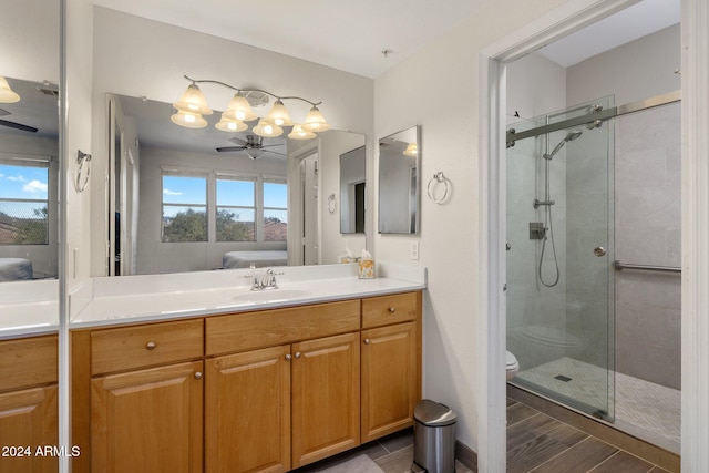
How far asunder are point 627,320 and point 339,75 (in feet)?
9.04

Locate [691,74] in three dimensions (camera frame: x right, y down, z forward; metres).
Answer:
(1.05, -0.50, 1.06)

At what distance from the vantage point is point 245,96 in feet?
6.53

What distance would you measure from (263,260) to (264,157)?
630 millimetres

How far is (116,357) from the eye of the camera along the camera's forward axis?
1.25m

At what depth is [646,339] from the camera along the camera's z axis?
2436 mm

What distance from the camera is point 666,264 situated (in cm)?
235

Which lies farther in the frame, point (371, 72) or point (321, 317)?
point (371, 72)

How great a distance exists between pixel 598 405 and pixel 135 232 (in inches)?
112

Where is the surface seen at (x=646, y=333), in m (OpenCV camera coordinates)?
(2.10, 0.70, 2.44)

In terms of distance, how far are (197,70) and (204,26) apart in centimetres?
23

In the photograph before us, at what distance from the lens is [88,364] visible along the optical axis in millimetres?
1207

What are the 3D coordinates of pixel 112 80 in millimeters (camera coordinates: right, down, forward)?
(-1201, -775, 1681)

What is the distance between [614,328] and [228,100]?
308cm

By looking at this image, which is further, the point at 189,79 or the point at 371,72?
the point at 371,72

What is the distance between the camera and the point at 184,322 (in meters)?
1.36

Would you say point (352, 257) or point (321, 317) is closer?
point (321, 317)

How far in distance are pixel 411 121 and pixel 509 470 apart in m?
1.99

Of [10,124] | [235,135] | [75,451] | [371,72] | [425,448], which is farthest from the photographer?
[371,72]

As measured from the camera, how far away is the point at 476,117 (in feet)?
5.53

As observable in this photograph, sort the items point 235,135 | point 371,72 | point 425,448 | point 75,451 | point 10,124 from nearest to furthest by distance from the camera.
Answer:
point 10,124
point 75,451
point 425,448
point 235,135
point 371,72

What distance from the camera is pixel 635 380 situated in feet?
8.11

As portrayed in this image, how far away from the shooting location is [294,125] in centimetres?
216
